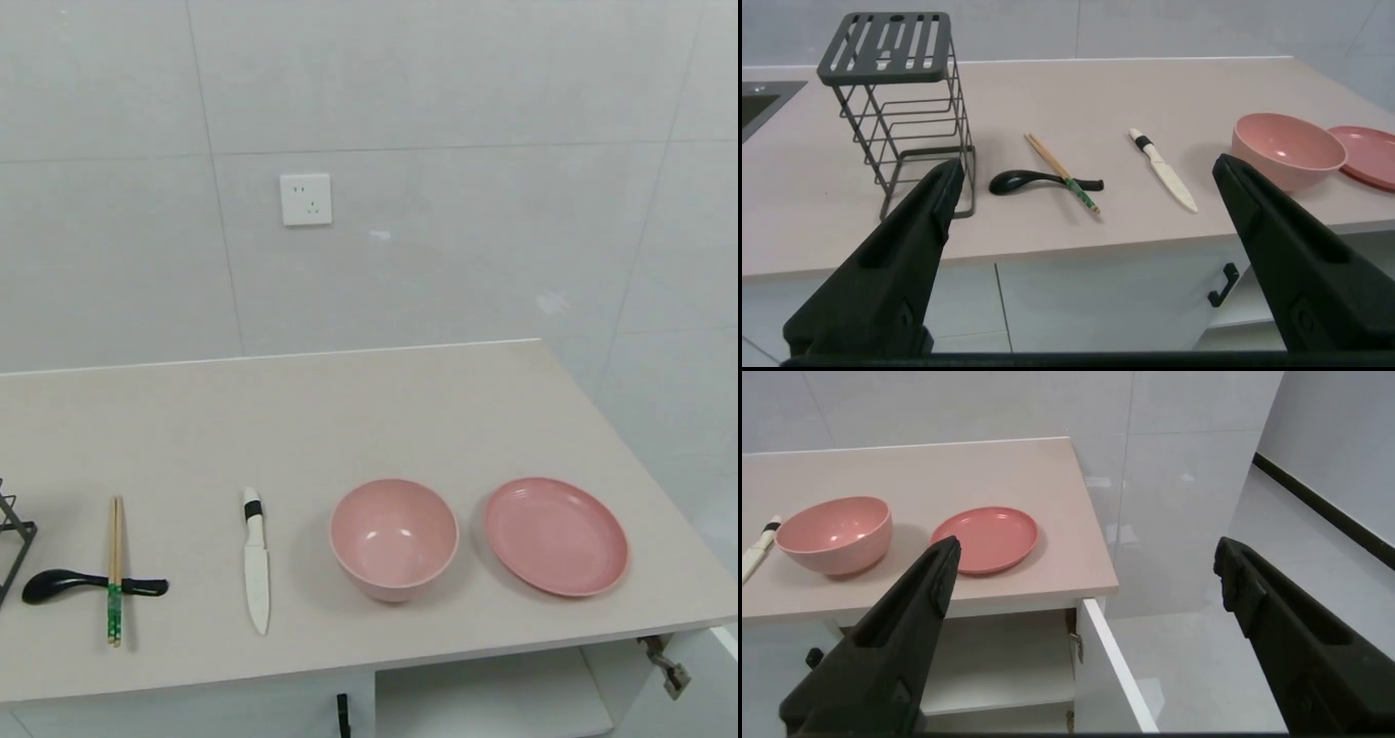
> the spoon near (1009, 182) further from lens than the spot at pixel (1094, 117)
Reply YES or NO.
NO
> Please report the distance between the lens and the spot at pixel (799, 131). (Unit: centimeters) Leave out the unit.
58.5
> The spot at pixel (1304, 224) closer than 3.7 cm to the lens? Reply YES or NO.
NO
